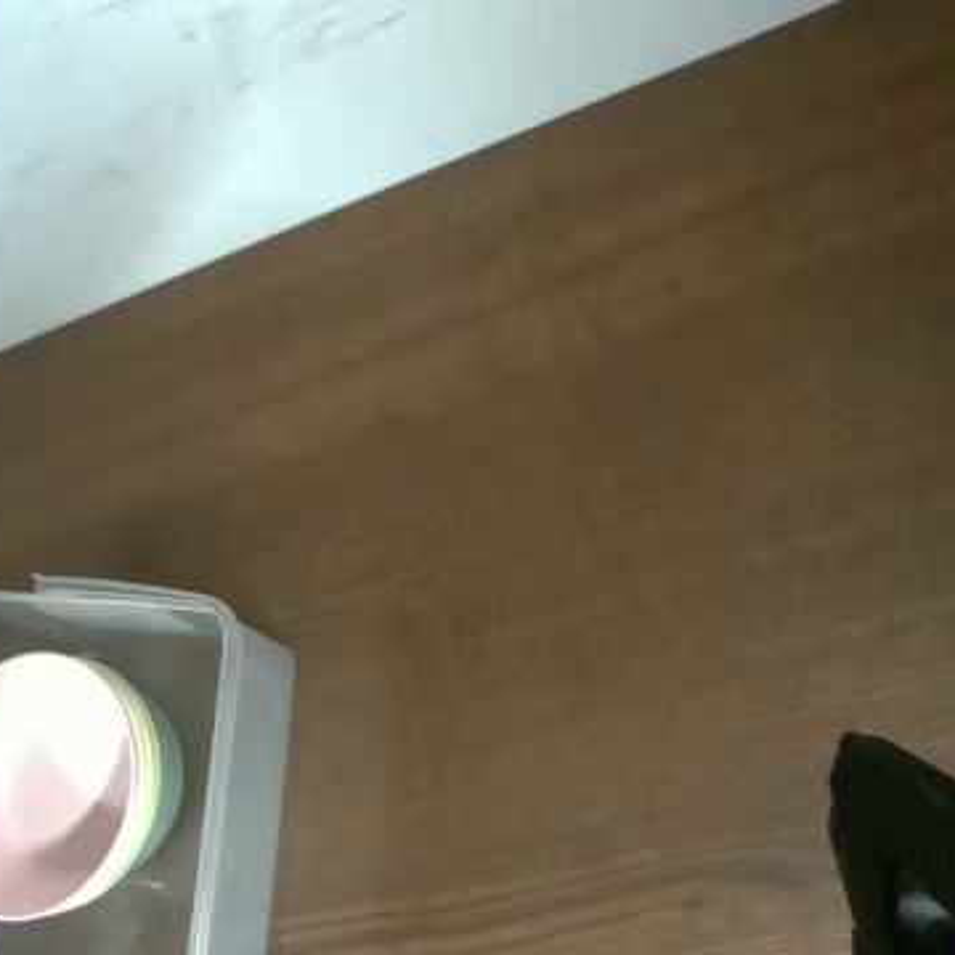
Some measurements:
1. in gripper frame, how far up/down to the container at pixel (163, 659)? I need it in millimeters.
221 mm down.
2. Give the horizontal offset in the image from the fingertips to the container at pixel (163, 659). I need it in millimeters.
121 mm left.
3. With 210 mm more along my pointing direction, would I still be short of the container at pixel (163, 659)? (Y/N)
Y.
